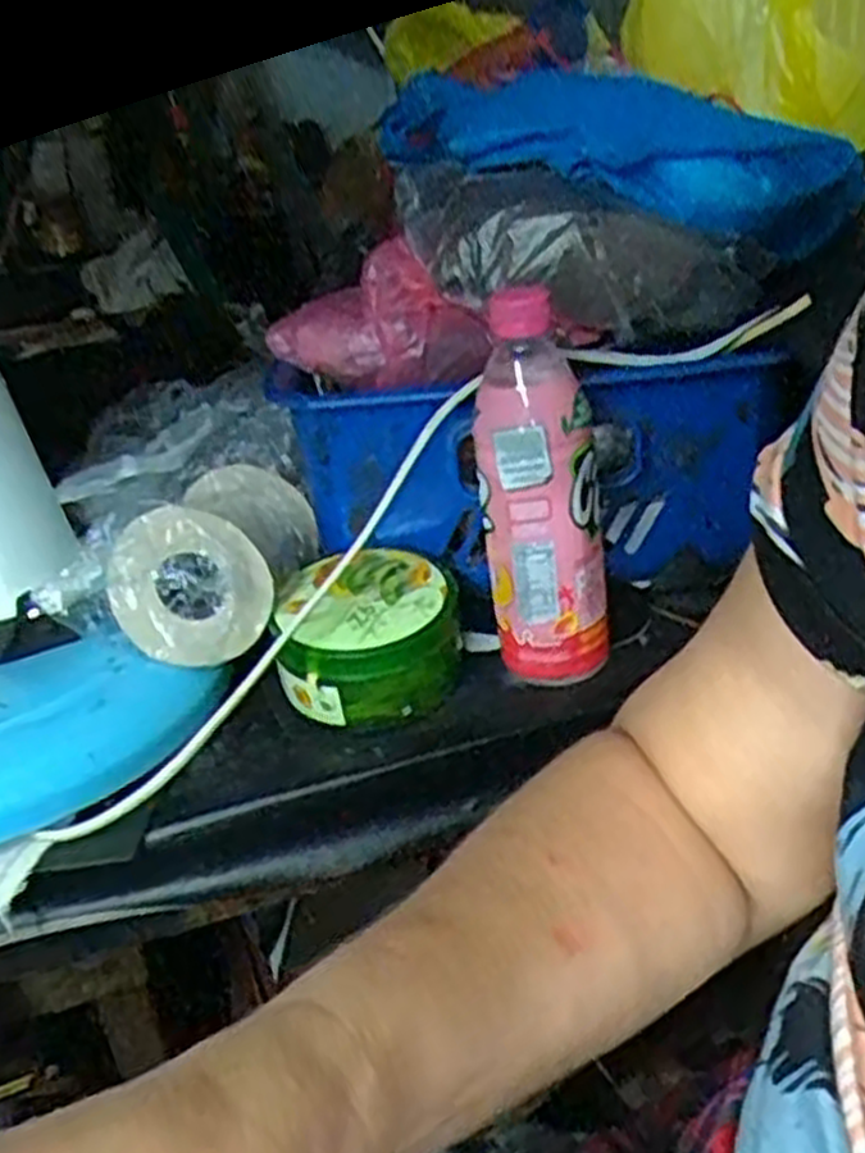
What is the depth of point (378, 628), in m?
0.522
